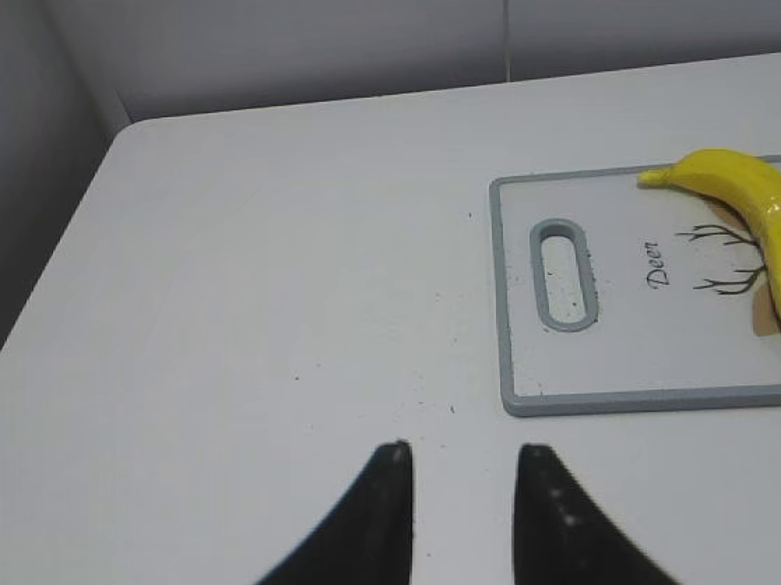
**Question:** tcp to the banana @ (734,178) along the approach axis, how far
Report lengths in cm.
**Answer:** Roughly 37.6 centimeters.

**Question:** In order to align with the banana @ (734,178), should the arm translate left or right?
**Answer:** Right.

